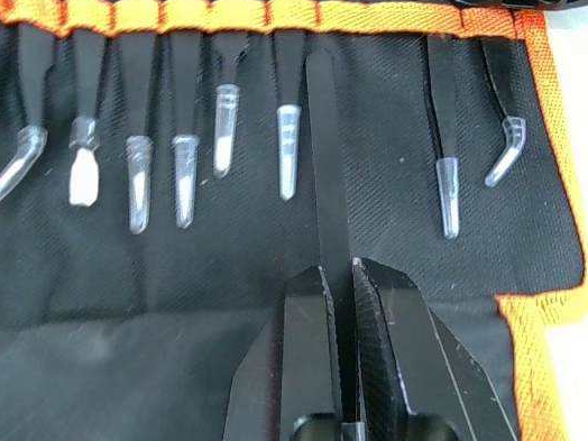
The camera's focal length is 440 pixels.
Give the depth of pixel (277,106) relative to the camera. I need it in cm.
Roughly 12.7 cm from the viewpoint.
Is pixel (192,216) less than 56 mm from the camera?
No
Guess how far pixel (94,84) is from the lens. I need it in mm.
I'd estimate 122 mm.
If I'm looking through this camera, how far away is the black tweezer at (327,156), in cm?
Roughly 12.1 cm.
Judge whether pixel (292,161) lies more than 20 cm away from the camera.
No
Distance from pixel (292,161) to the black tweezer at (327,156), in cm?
Looks like 1.0 cm.
